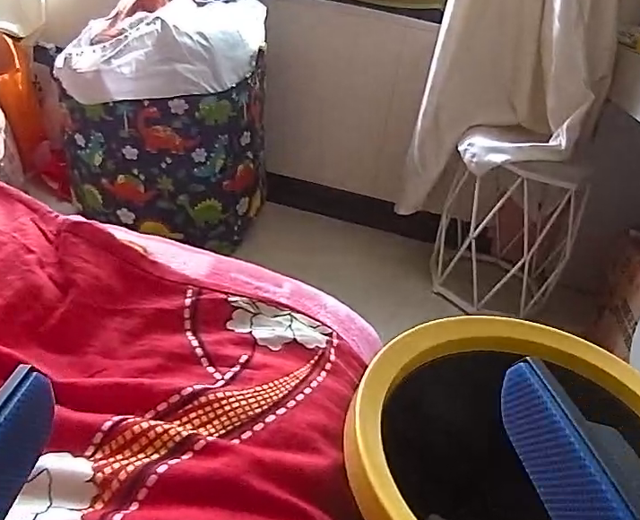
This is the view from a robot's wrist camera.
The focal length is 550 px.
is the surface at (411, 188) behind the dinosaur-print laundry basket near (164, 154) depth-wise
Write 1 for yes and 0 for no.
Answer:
1
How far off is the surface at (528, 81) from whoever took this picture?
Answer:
Approximately 125 centimetres.
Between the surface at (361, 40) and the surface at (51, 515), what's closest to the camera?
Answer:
The surface at (51, 515).
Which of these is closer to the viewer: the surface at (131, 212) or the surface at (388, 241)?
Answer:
The surface at (131, 212).
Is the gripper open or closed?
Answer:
It is open.
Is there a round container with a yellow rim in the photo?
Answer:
Yes, there is a round container with a yellow rim.
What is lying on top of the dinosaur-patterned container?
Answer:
A white plastic bag is on top of the dinosaur-patterned container.
